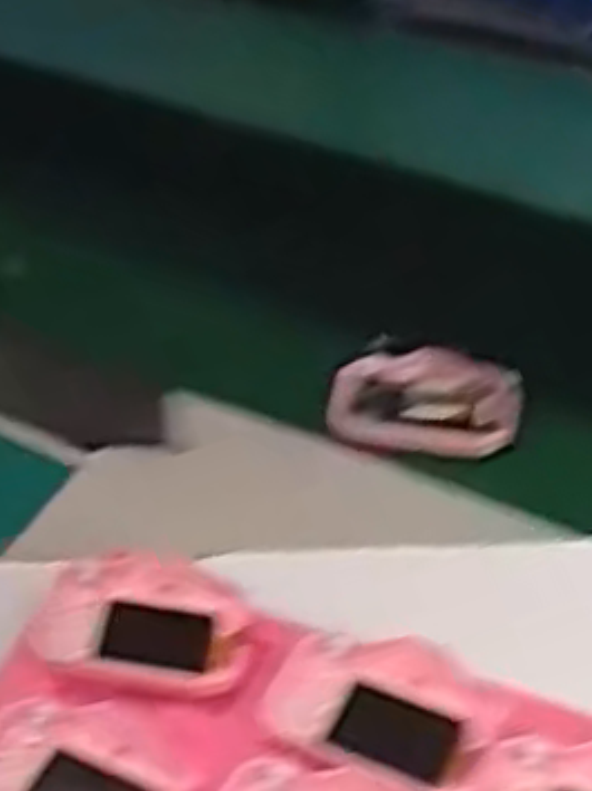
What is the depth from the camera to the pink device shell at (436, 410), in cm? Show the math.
Edge pixels: (327, 393), (523, 411)
Physical size across the view ≈ 9.6 cm
Size in the image = √((523 − 327)² + (411 − 393)²) = 197 px
Focal length ≈ 1410 px
Depth = focal length × physical size ÷ size in the image = 1410 × 9.6 ÷ 197 = 68.7 cm
